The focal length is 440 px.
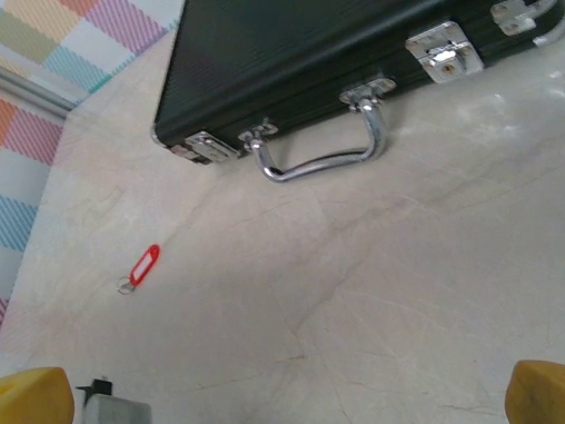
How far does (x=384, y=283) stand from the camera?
9.65 inches

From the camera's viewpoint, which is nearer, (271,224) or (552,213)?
(552,213)

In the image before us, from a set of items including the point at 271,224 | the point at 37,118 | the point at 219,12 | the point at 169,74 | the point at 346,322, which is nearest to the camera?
the point at 346,322

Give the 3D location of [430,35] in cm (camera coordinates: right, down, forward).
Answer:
(7.4, -8.8, 21.9)

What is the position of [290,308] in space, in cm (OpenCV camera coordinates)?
(0.5, 6.4, 28.5)

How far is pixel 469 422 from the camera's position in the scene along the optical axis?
191 mm

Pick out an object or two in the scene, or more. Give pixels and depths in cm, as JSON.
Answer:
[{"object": "black case", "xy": [353, 33], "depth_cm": 23.8}, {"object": "metal handle", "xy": [321, 163], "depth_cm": 29.9}]

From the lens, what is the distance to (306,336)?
269 mm

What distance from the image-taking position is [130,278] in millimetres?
438

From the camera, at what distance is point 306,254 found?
11.52 inches

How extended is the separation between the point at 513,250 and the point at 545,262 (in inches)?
0.58

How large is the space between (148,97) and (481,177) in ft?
1.531

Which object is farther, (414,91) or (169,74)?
(169,74)

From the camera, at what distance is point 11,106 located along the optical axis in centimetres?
81.6

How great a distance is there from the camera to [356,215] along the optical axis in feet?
0.901

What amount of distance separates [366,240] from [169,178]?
265 mm

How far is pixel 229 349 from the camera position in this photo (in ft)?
1.022

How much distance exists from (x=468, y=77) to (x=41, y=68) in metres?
0.773
